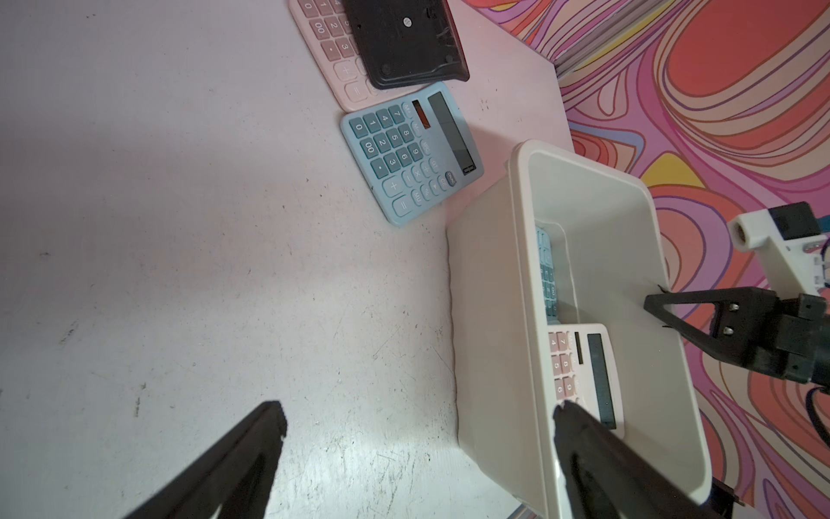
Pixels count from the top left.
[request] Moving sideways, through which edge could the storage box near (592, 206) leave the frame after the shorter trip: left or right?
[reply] Right.
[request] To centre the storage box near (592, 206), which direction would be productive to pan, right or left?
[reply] Right.
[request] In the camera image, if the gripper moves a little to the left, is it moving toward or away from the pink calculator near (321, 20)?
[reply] Toward.
